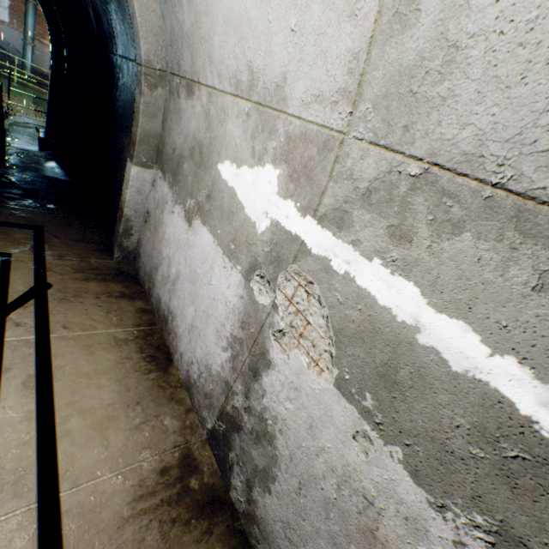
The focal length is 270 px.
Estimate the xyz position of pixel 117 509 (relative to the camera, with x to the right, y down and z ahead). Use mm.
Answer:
(-893, 1338, 1565)

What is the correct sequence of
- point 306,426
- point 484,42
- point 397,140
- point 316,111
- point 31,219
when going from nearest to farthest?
1. point 484,42
2. point 397,140
3. point 316,111
4. point 306,426
5. point 31,219

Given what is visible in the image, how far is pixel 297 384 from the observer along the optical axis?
4.76 feet

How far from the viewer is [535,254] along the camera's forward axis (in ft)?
2.43

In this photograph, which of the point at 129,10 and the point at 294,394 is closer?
the point at 294,394

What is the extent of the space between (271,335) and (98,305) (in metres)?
2.13

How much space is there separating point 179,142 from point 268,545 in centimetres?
311

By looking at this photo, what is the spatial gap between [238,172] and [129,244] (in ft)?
7.62

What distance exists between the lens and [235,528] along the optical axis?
172 cm

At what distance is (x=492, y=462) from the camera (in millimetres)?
838

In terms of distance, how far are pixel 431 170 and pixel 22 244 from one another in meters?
3.99

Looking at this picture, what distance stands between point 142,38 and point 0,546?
3.63 m

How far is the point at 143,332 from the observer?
9.01 ft

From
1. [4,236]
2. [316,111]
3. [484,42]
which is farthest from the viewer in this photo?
[4,236]

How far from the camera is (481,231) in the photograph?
2.73 ft

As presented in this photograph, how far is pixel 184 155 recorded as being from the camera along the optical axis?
99.3 inches

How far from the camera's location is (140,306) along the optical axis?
3037 mm

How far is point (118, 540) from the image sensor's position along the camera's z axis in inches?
57.6

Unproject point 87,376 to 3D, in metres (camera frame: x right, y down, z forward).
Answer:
(-1.45, 0.79, 2.14)

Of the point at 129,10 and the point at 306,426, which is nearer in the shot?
the point at 306,426

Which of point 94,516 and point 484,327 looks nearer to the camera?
point 484,327

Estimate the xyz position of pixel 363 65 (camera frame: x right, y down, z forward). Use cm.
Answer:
(34, -79, 104)

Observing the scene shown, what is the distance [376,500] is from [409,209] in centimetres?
116
